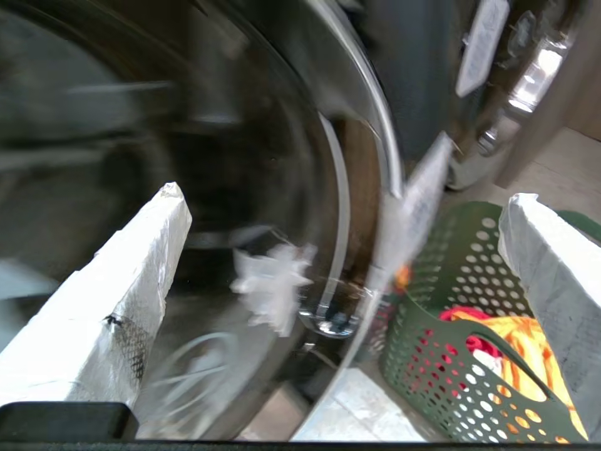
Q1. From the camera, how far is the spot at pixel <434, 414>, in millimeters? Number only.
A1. 584

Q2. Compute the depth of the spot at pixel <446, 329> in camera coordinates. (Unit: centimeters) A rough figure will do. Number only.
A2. 50

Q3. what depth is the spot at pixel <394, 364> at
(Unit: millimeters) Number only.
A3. 613

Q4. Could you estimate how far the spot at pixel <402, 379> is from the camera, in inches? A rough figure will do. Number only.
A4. 24

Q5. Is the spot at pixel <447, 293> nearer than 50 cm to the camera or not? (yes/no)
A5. No.

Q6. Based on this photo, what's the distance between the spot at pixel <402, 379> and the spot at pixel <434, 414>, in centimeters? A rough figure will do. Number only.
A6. 6

